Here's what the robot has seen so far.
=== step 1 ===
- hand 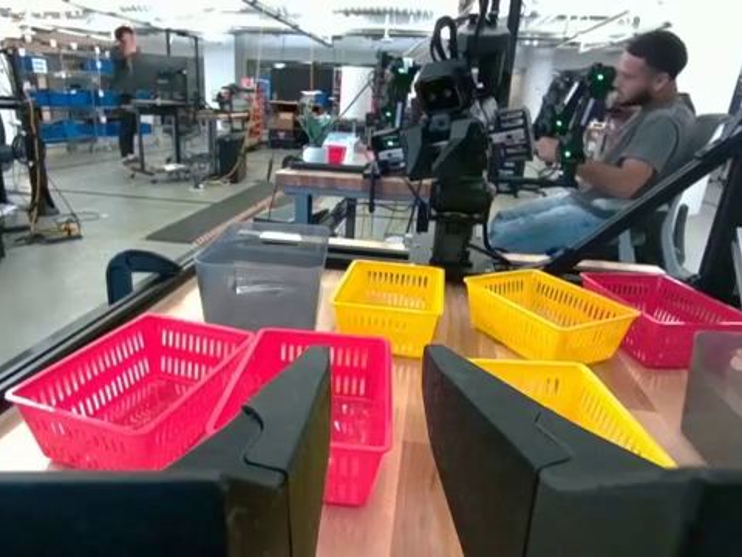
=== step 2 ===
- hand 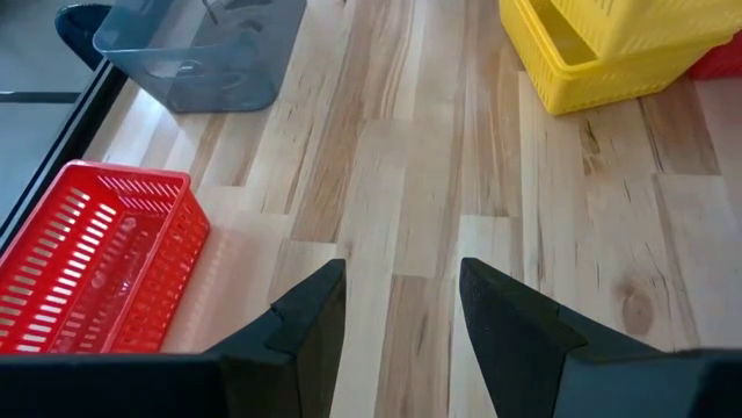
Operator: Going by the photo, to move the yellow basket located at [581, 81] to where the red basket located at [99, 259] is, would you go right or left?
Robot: Left
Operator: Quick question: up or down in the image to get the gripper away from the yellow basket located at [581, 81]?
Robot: Down
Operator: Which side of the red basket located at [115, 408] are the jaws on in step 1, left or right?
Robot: Right
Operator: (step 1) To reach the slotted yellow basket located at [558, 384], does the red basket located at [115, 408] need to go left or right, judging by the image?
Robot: Right
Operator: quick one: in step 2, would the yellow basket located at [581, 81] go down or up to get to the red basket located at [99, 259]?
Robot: Down
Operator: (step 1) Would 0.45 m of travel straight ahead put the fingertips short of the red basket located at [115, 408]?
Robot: No
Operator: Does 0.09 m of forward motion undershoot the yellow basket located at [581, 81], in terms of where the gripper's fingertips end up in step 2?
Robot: Yes
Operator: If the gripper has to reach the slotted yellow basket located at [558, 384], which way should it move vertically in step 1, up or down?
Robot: Down
